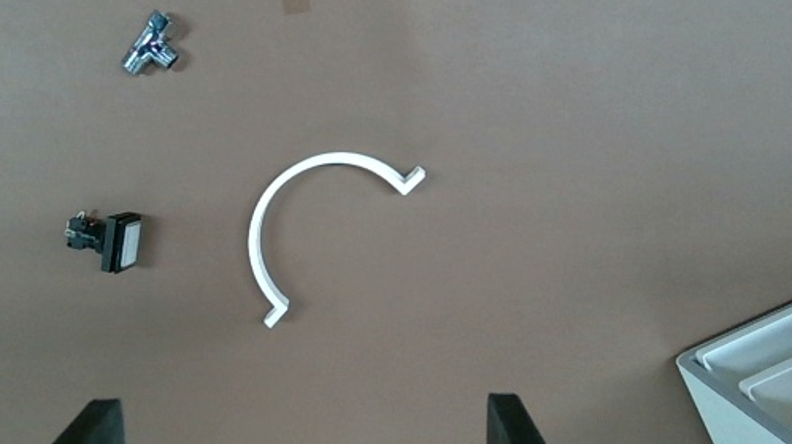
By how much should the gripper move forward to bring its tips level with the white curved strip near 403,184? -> Approx. 38.2 centimeters.
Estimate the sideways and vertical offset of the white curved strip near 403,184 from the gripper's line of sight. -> 5.9 centimeters right, then 2.2 centimeters up.
